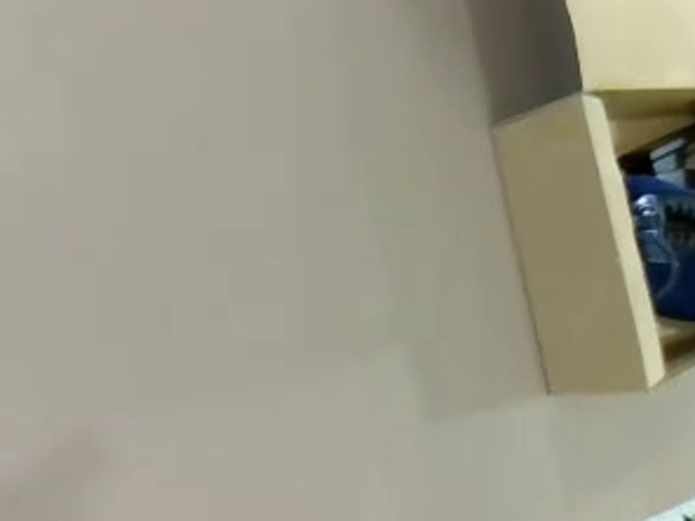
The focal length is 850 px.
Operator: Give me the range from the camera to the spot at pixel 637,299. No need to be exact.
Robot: around 48cm
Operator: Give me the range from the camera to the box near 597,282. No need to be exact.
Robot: around 49cm
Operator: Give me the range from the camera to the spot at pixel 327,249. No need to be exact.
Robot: around 47cm
